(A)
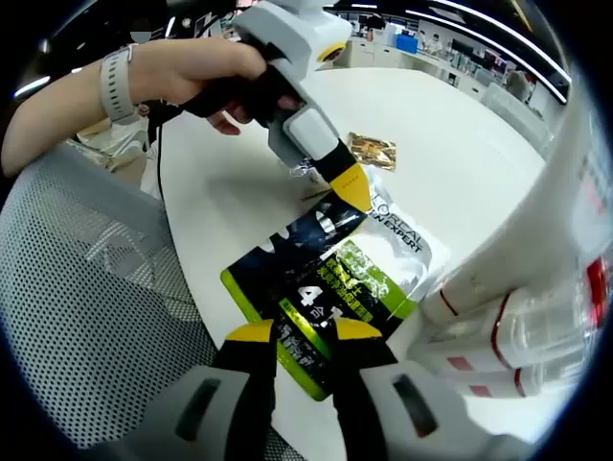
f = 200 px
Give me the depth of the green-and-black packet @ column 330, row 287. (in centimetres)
13 cm
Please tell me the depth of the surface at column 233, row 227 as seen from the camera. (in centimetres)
17 cm
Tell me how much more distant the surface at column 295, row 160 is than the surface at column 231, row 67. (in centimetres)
4 cm
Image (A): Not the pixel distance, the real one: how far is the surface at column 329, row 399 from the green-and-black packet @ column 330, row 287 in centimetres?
8 cm
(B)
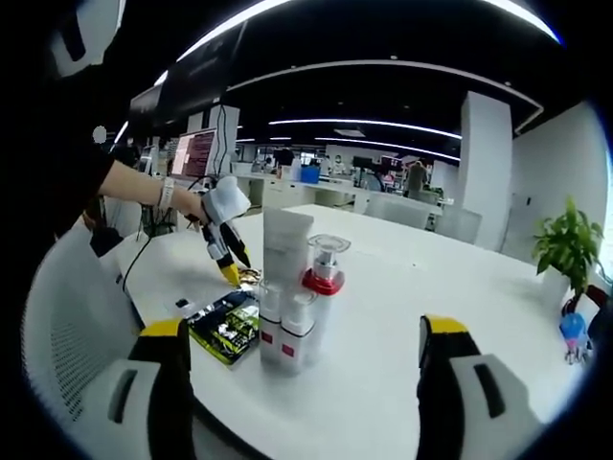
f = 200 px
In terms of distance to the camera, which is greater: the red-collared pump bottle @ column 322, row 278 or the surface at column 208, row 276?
the surface at column 208, row 276
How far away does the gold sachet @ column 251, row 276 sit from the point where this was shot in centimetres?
42 cm
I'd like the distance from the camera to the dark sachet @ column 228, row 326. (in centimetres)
26 cm
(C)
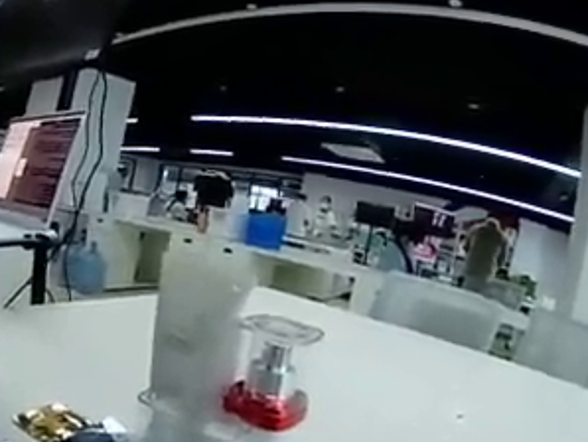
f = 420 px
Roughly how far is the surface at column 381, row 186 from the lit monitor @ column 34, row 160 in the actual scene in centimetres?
483 cm
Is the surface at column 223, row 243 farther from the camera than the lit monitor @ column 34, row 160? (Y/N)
Y
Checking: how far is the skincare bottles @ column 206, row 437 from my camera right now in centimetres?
16 cm
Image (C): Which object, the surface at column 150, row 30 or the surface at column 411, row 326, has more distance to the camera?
the surface at column 150, row 30
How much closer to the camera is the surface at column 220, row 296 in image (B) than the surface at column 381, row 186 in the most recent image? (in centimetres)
493 cm
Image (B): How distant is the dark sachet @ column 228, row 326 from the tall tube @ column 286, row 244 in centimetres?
17 cm
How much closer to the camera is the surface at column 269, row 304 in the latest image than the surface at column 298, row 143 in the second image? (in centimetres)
427 cm
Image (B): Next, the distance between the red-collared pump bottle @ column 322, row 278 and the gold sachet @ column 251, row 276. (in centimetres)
27 cm
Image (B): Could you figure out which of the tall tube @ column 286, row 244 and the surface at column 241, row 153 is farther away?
the surface at column 241, row 153
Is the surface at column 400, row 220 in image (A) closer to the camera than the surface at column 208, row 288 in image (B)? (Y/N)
Y
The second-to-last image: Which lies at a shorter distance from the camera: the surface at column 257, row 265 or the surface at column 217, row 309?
the surface at column 217, row 309
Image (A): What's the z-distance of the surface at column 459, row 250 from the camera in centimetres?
15 cm
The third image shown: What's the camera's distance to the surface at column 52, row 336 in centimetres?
52 cm
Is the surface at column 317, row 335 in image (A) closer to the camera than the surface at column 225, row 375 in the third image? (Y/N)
Y
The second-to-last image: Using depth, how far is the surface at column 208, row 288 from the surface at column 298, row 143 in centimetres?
559 cm
